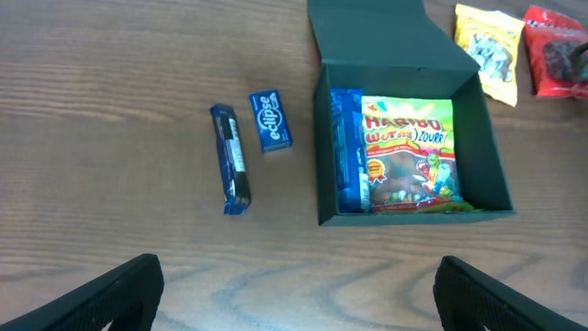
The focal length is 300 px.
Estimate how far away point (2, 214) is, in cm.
33.3
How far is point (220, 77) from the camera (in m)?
0.417
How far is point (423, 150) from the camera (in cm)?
39.7
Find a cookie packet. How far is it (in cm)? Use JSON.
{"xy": [556, 35], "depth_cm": 47.5}
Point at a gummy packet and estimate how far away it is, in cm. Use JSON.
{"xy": [487, 28], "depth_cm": 46.7}
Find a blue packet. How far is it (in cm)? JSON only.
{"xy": [231, 164], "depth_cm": 34.9}
